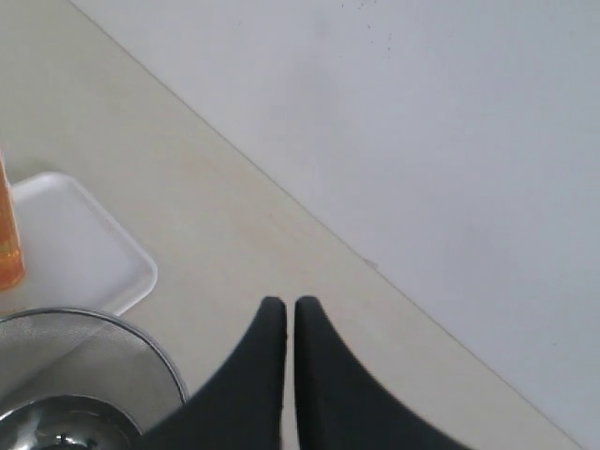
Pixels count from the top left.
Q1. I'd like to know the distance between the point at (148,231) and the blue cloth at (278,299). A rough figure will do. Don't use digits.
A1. not in frame

Q2. What's the camera's distance to the point at (434,173)? A rough figure will do. Don't use digits.
A2. five hundred eleven millimetres

Q3. Can you see the bare tabletop? Return a boolean.
A3. true

